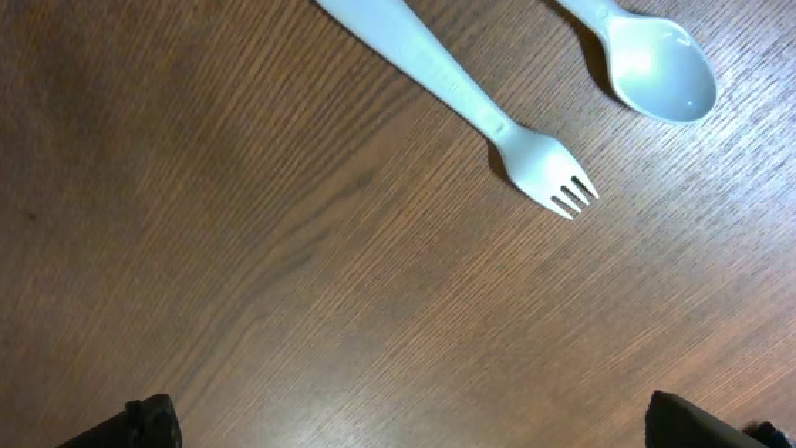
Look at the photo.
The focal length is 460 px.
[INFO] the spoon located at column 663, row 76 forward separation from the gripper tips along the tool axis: 129 mm.
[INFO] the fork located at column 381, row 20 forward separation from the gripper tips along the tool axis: 126 mm.
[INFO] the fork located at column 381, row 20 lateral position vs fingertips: Left 8 mm.
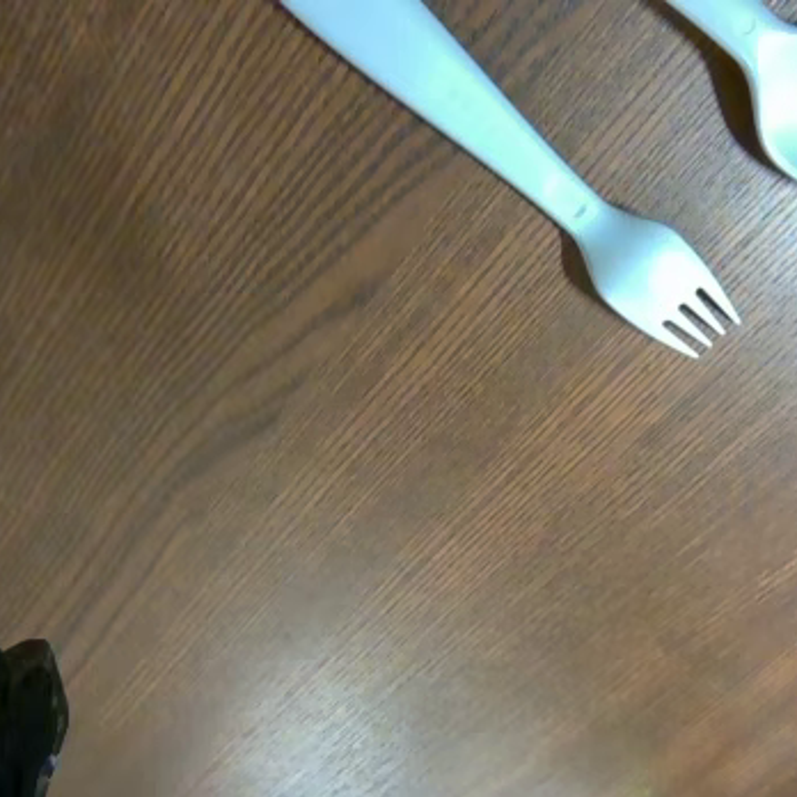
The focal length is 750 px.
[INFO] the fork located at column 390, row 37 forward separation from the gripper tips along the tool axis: 126 mm.
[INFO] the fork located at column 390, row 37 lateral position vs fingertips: Left 8 mm.
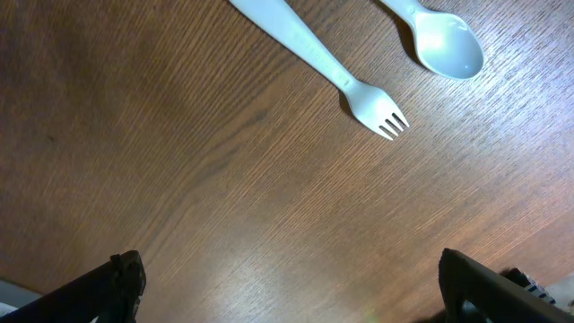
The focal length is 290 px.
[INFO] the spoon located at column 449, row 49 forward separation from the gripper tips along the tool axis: 129 mm.
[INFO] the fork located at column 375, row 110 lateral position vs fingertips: Right 63 mm.
